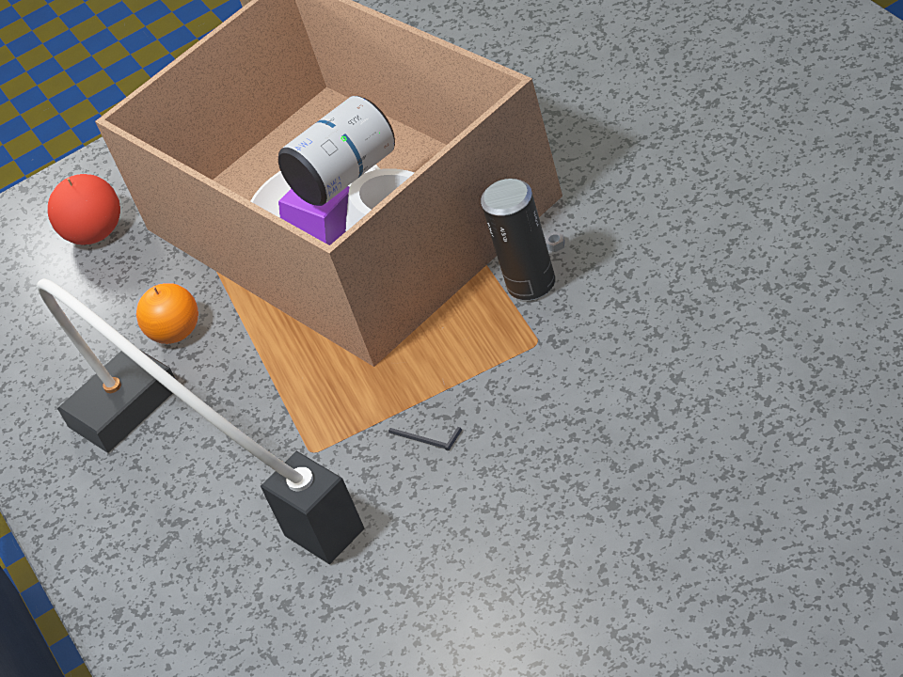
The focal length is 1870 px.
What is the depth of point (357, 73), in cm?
222.2
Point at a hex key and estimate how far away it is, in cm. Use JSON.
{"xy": [428, 440], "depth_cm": 186.9}
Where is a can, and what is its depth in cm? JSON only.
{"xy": [336, 150], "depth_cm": 195.8}
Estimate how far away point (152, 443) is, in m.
1.964
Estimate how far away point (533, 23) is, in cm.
230.2
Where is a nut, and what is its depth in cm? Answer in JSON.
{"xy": [557, 239], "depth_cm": 202.7}
